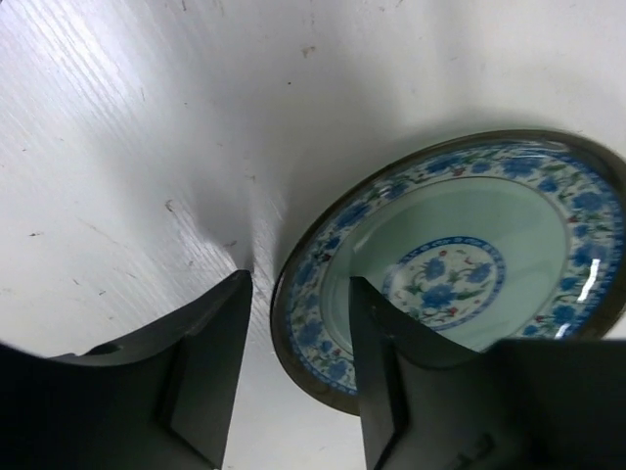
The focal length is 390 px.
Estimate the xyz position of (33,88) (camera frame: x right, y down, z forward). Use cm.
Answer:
(-8.0, -4.3, 10.9)

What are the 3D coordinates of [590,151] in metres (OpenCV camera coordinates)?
(0.090, -0.028, 0.123)

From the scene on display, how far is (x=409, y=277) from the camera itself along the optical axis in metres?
0.163

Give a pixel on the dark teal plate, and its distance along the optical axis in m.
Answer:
[460,284], 0.168 m

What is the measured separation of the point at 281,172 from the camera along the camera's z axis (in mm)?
131

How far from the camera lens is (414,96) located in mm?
120

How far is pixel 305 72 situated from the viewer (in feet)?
0.373

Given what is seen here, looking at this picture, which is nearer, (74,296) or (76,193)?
(76,193)

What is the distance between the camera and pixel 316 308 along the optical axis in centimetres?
16.1

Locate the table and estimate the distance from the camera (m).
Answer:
(117, 147), 0.121 m

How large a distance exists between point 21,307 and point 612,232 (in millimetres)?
235

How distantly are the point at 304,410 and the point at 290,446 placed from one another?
3.9 cm

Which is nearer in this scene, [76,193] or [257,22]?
[257,22]

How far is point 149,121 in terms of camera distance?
117 millimetres

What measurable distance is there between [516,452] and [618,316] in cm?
17.3

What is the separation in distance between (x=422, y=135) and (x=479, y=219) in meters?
0.045

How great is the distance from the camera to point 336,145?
0.417 feet

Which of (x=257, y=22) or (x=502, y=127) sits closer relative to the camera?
(x=257, y=22)

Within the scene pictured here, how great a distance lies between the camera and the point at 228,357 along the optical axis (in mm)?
114
